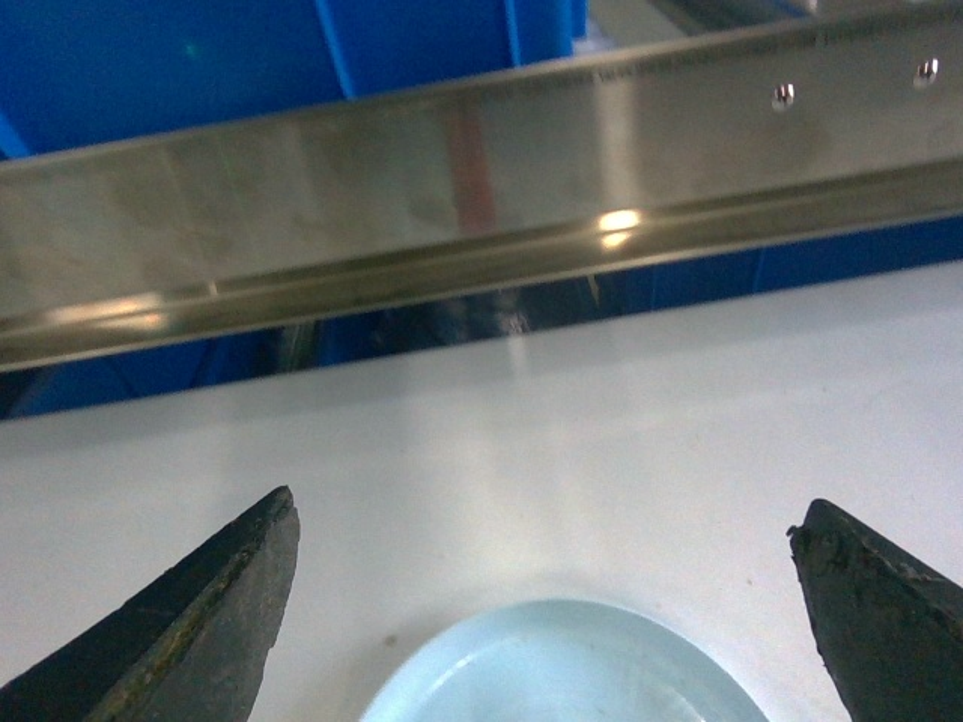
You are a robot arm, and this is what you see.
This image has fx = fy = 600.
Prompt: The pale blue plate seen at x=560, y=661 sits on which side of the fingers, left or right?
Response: right

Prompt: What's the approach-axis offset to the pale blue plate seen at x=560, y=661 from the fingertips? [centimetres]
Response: 8.3

